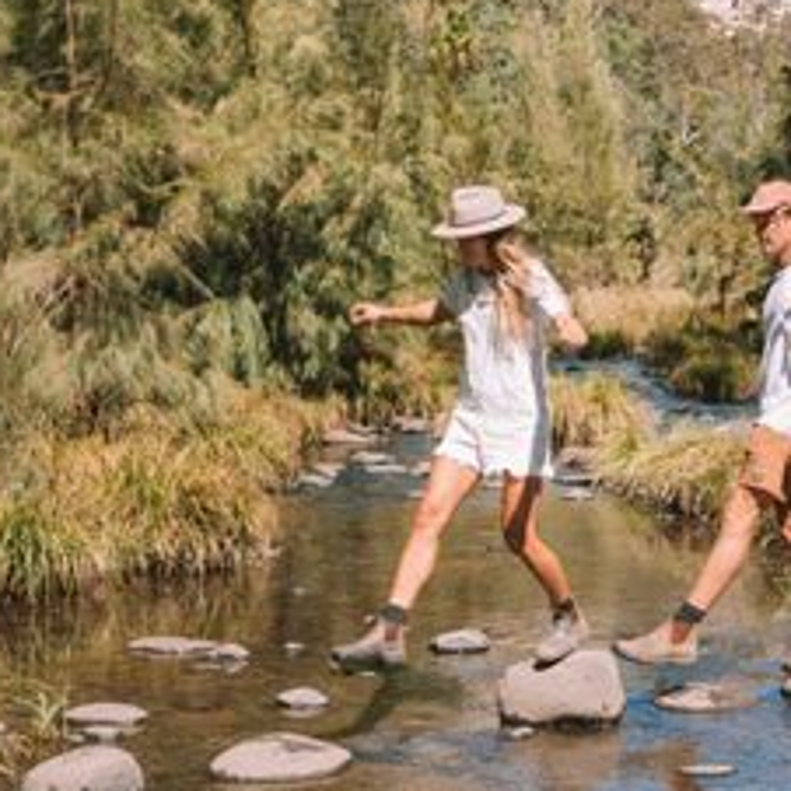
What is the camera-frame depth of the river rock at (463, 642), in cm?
934.0
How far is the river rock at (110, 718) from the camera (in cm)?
768.2
